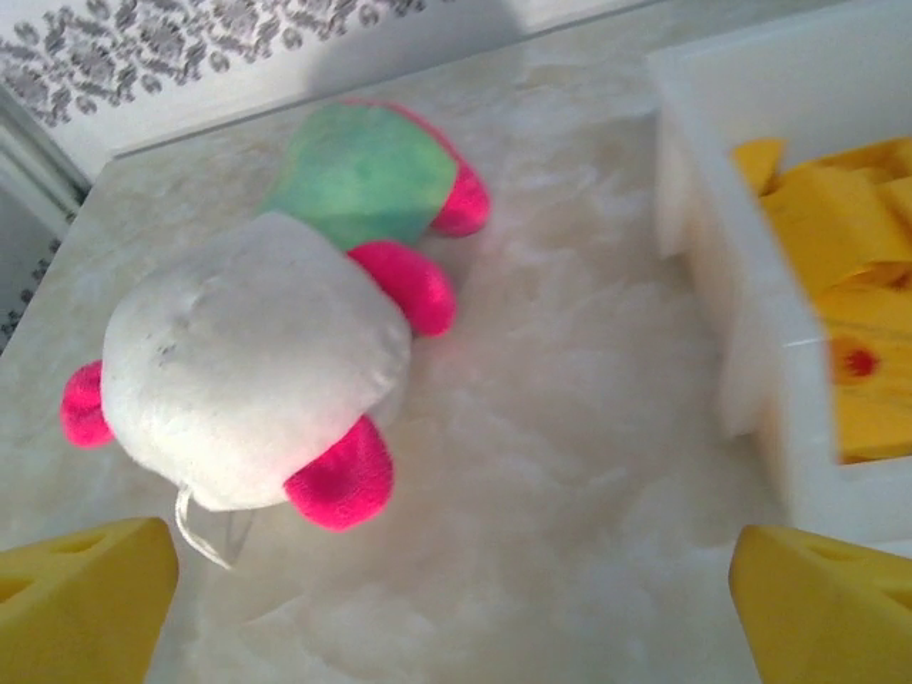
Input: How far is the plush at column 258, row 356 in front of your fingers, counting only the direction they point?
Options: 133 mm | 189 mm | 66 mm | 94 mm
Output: 94 mm
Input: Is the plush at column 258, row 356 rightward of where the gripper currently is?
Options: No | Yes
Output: No
